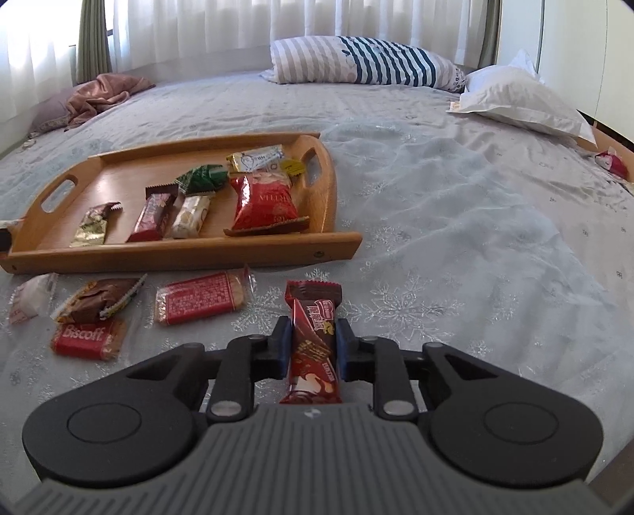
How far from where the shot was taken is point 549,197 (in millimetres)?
346

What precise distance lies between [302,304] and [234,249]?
0.08 metres

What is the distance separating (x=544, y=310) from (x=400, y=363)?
0.619 ft

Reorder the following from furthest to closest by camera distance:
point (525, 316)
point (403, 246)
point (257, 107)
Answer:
point (257, 107) → point (403, 246) → point (525, 316)

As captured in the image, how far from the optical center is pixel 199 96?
828 millimetres

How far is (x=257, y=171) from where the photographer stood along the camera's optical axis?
11.68 inches

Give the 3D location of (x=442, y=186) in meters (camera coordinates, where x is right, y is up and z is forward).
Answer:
(0.150, 0.078, 0.320)

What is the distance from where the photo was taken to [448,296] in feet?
0.64

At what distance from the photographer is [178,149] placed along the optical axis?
37.8cm

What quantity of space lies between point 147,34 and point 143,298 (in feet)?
5.79

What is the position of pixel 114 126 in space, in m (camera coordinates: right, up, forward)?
(-0.543, 0.343, 0.612)

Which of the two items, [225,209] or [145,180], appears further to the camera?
[145,180]

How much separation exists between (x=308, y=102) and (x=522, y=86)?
26.10 inches

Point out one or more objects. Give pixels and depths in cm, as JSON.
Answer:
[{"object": "long red-and-brown chocolate bar wrapper", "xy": [312, 332], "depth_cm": 13.1}, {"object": "red Biscoff biscuit pack", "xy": [85, 338], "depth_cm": 14.5}]

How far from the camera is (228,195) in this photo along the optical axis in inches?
11.22

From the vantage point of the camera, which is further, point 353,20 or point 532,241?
point 353,20

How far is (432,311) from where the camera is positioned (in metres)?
0.18

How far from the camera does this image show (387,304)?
18.8 centimetres
